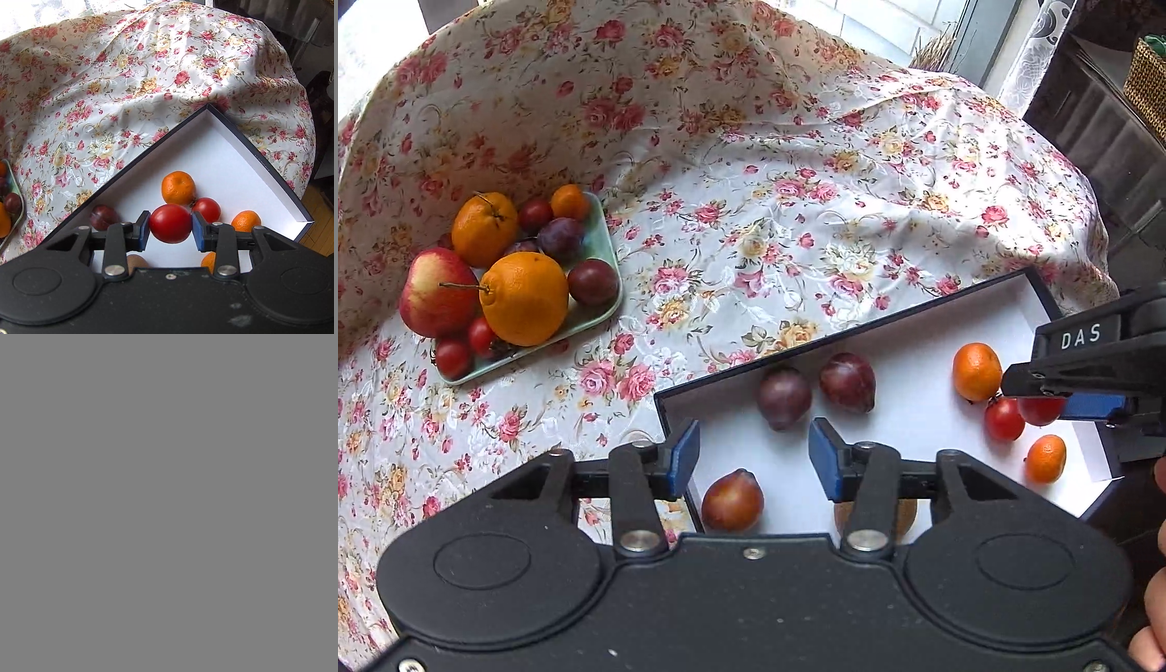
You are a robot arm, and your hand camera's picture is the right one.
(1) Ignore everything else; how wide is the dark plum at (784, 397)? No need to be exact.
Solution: 3 centimeters or so.
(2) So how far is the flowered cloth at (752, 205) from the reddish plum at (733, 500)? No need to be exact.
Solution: Estimated: 24 centimeters.
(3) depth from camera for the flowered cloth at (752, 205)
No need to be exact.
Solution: 33 centimeters from the camera.
